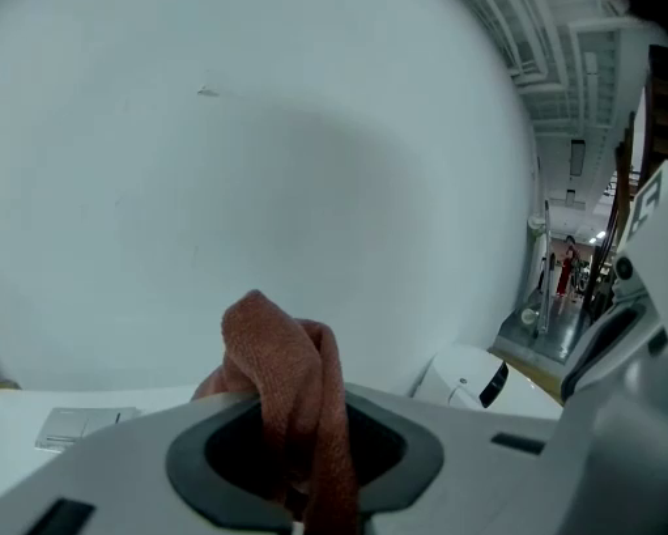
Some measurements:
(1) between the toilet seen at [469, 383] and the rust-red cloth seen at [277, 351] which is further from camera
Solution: the toilet
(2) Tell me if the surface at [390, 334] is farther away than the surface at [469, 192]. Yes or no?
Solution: no
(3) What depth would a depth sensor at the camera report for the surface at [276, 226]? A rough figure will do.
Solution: about 259mm
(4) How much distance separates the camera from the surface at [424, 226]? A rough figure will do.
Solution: about 442mm
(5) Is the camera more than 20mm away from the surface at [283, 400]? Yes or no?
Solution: yes
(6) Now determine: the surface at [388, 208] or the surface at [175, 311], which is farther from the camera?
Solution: the surface at [388, 208]
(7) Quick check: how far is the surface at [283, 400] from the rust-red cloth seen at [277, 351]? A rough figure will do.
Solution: about 17mm
